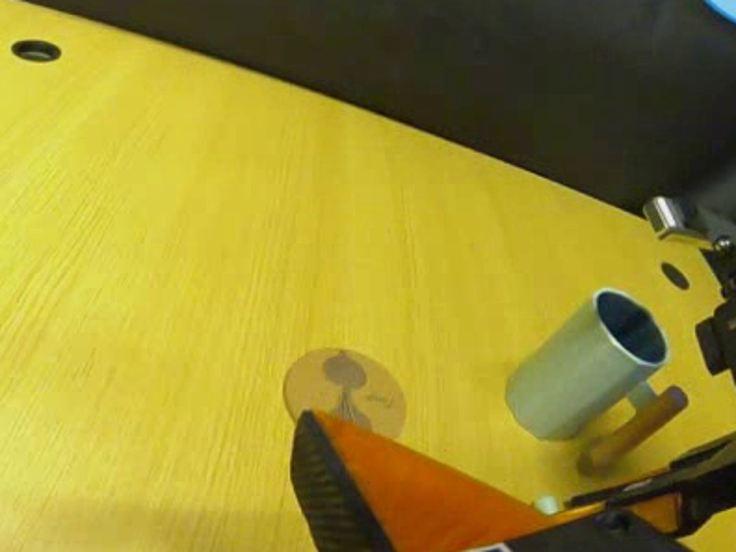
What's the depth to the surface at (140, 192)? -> roughly 41.9cm
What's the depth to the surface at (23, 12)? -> roughly 56.8cm
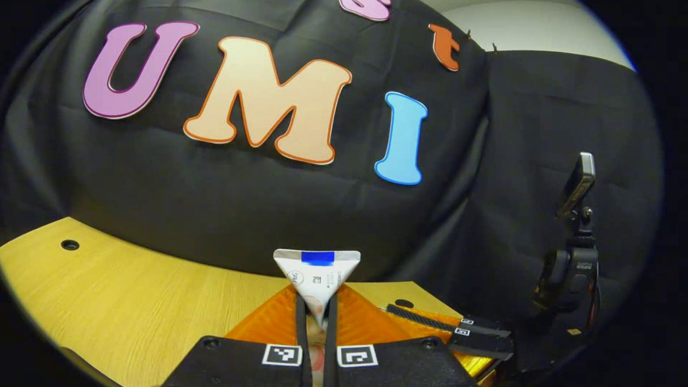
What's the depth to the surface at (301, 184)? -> roughly 51.8cm
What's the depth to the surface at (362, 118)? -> roughly 55.2cm
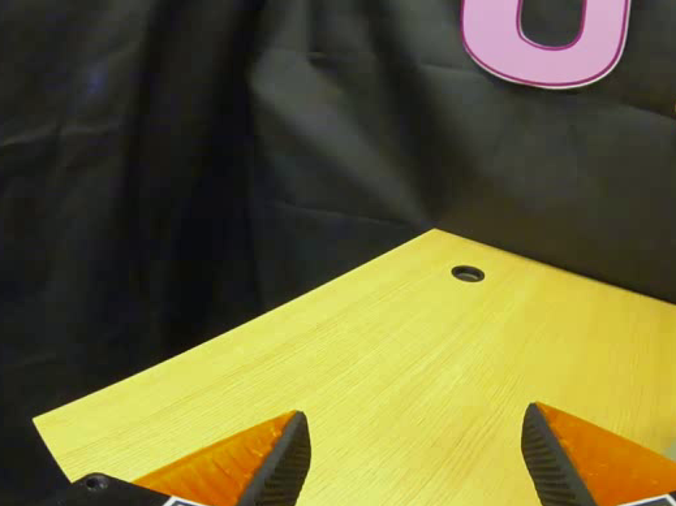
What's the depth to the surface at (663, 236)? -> roughly 51.3cm
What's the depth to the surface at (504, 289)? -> roughly 59.3cm
